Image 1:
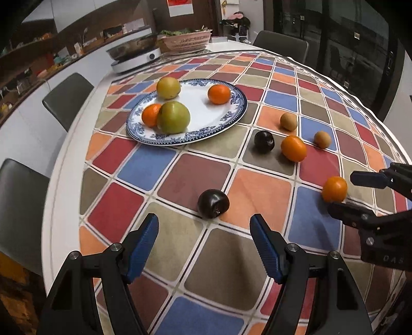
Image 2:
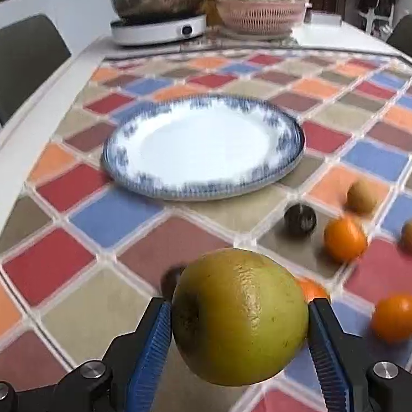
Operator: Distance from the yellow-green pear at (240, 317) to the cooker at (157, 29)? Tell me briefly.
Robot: approx 74.9cm
